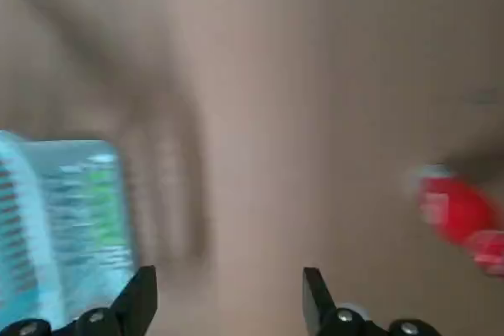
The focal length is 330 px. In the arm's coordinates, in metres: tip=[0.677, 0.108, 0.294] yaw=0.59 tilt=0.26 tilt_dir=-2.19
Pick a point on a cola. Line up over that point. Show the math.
Cola: pixel (463, 215)
Going straight down, the gripper lands at: (295, 159)
Error right in the picture ≈ 0.153 m
Error up in the picture ≈ -0.014 m
Picture right, in the arm's axes = (cos(yaw), sin(yaw)) = (cos(0.59), sin(0.59)) = (0.831, 0.556)
Picture up, in the arm's axes = (-sin(yaw), cos(yaw)) = (-0.556, 0.831)
Move = error right × picture right + error up × picture up = 0.153 × (0.831, 0.556) + (-0.014) × (-0.556, 0.831) = (0.135, 0.073) m
Target = tip + move = (0.677, 0.108) + (0.135, 0.073) = (0.812, 0.181) m
Distance to move = √(0.135² + 0.073²) = 0.153 m
Lined up before moving (within 0.02 m)? 0.153 ≥ 0.02, so no
